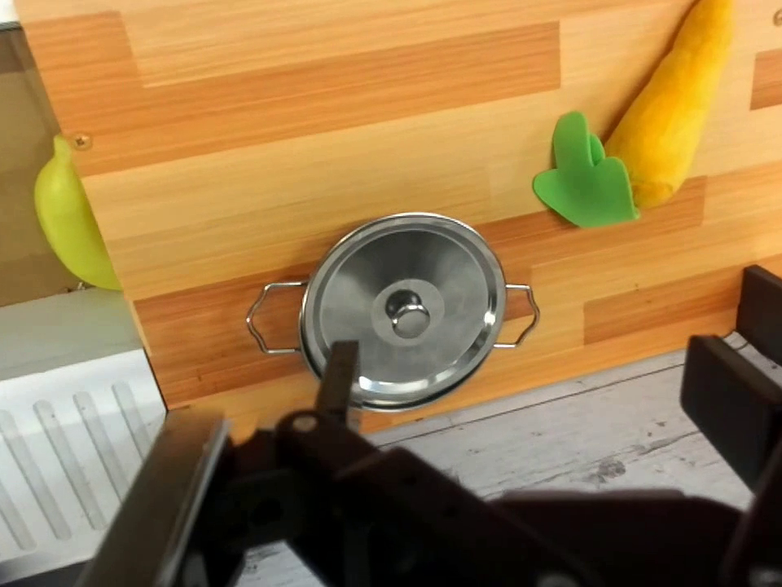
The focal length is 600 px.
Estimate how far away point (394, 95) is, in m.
0.27
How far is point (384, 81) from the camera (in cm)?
26.9
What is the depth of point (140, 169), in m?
0.26
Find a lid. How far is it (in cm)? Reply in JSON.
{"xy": [407, 294], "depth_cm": 30.5}
